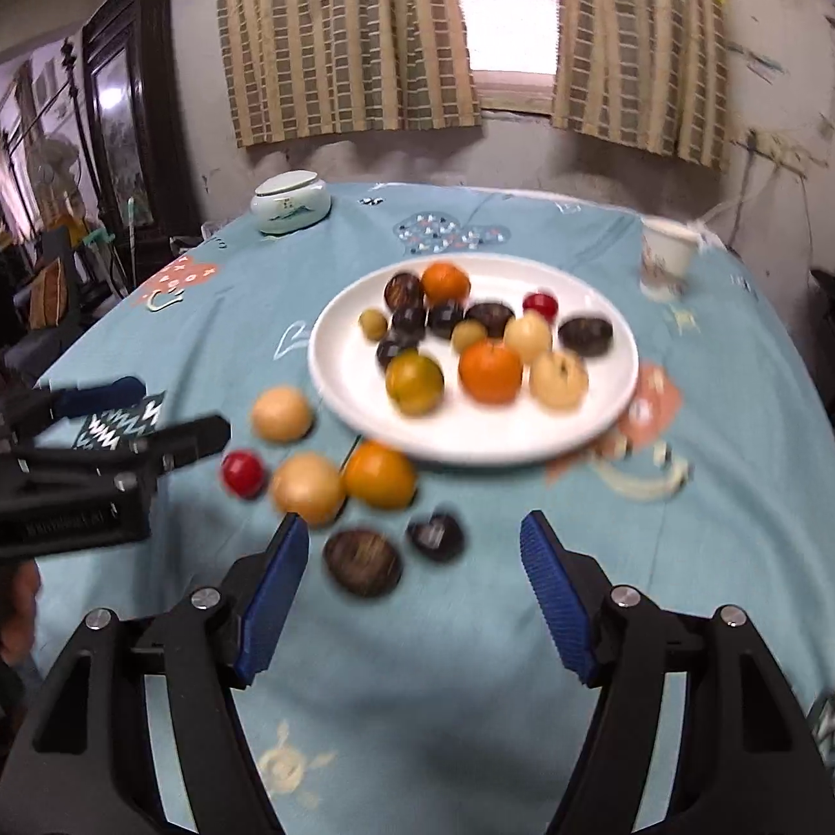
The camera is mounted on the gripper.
Q: Give me the width of the dark brown round fruit near (362, 562), please. Measure in m.
A: ~0.042m
Q: Depth of the white oval plate from the viewer? Measure in m.
A: ~0.263m
